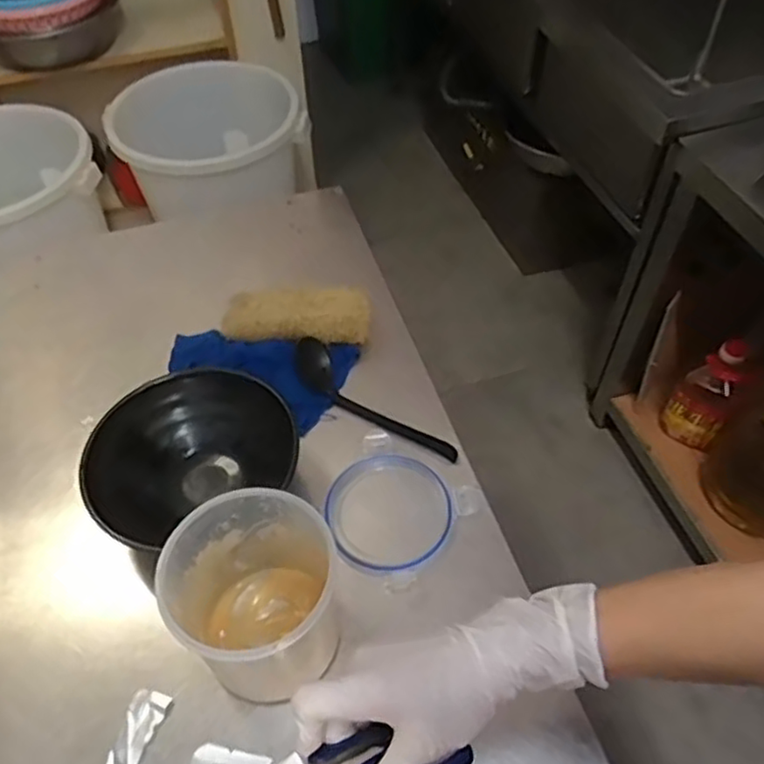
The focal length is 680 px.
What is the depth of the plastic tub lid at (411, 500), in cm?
64.2
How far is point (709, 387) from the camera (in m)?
1.416
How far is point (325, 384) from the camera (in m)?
0.699
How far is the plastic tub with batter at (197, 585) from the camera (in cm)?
53.5
